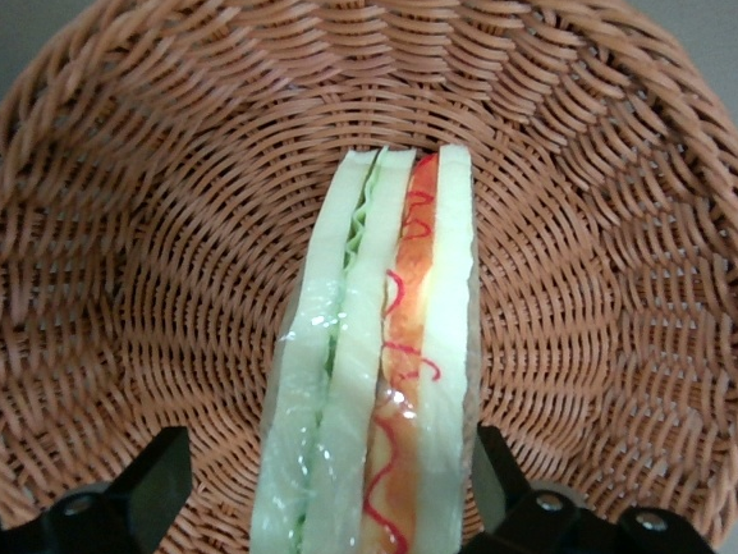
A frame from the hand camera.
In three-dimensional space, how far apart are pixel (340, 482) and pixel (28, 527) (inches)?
2.6

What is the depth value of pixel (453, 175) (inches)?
6.6

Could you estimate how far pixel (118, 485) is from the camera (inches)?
4.8

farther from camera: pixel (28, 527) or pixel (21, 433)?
pixel (21, 433)

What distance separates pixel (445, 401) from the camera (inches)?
4.9

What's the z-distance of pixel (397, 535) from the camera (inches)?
4.4

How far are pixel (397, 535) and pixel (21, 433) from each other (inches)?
6.4

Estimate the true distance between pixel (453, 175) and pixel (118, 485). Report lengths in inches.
5.2

